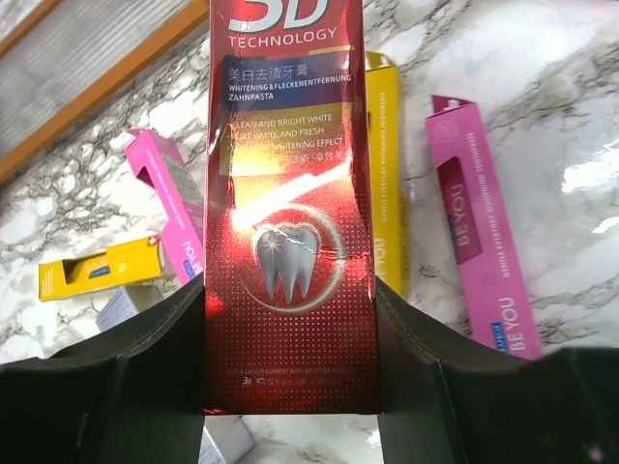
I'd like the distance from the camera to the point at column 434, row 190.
26.7 centimetres.

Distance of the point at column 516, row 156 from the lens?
25.0 centimetres.

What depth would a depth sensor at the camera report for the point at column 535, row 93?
25.1 centimetres.

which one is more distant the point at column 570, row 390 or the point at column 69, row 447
The point at column 69, row 447.

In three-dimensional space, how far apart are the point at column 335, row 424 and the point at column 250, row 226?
20.8 centimetres.

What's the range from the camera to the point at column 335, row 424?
27.3 centimetres.

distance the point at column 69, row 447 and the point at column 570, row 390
6.6 centimetres.

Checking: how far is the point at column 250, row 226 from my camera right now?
12.3 centimetres.

